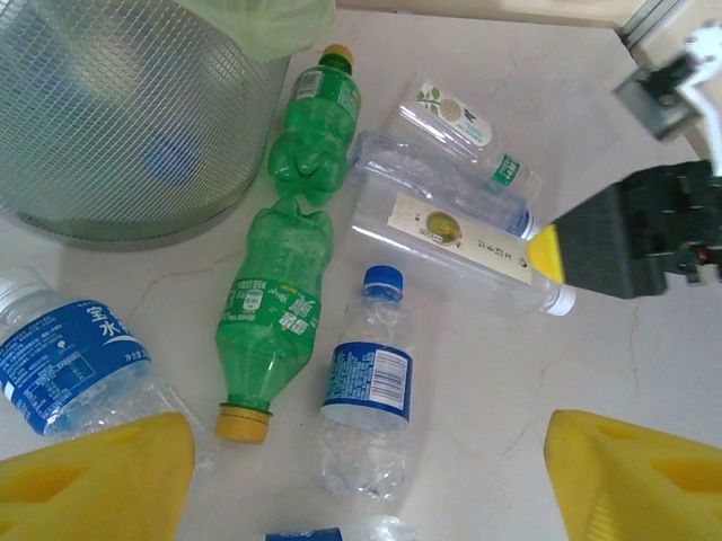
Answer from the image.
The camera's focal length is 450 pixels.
Looking at the gripper, you'd find the white cap at pixel (20,282) off to the left in this shot.
The side of the image the green bottle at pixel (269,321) must move toward to reach the white cap at pixel (20,282) is the left.
